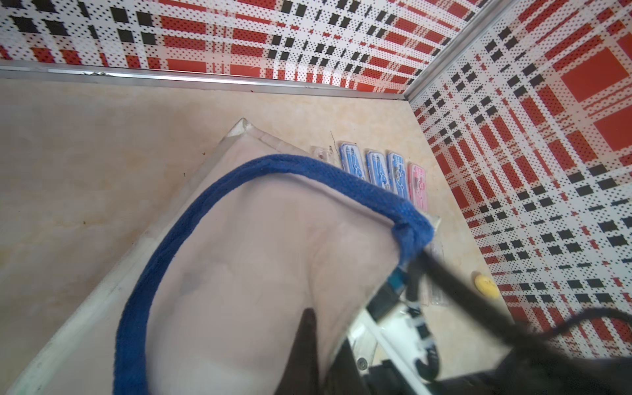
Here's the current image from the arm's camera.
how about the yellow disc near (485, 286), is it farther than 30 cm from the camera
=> yes
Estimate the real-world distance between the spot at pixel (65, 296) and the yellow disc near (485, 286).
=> 79 cm
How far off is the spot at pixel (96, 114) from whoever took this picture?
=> 34 cm
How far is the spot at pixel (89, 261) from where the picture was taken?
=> 28 cm
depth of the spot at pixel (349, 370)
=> 6 cm
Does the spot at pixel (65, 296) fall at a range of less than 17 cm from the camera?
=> no
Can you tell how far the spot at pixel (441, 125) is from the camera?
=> 74 cm
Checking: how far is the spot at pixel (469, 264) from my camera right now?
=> 59 cm
